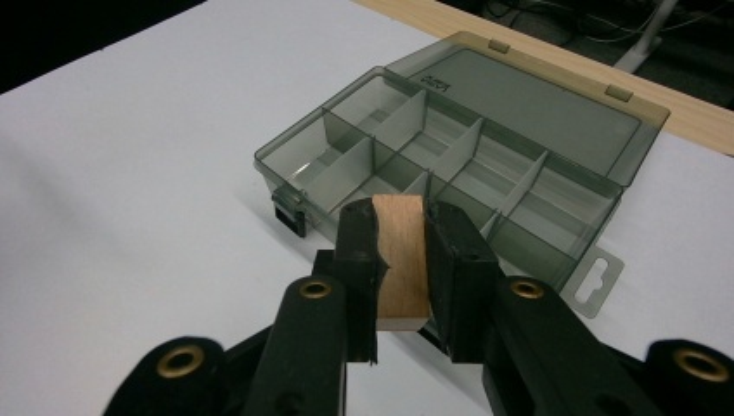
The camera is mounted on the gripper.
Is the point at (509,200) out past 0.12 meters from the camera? Yes
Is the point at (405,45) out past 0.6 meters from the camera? No
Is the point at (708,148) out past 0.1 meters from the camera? Yes
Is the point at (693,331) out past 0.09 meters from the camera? Yes
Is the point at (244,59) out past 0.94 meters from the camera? No
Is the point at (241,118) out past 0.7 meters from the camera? No
